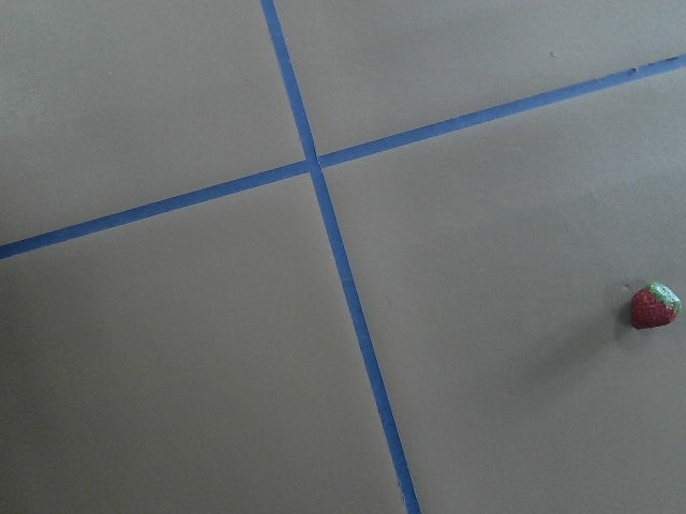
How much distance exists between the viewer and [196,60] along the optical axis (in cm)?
39.2

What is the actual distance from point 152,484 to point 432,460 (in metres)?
0.211

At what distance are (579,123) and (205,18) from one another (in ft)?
1.006

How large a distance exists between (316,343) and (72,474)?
20.8cm

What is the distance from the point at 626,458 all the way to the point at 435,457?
0.478ft

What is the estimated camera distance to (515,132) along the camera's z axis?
1.284 ft

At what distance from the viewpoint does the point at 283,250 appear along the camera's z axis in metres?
0.385

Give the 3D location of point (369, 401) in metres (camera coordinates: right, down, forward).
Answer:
(0.020, 0.107, 0.379)

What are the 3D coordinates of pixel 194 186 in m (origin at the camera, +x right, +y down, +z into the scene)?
(-0.115, -0.057, 0.387)

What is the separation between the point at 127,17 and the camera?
0.394 metres

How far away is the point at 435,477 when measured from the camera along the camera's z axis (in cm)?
37.6

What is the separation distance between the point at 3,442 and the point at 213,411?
0.526 feet

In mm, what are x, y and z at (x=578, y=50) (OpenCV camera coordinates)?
(187, -167, 396)

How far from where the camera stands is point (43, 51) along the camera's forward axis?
39.2 cm

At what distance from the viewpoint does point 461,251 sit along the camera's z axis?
1.266 ft

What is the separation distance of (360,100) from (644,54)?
23.0 cm

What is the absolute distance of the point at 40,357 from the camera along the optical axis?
0.378 m

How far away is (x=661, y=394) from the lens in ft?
1.249
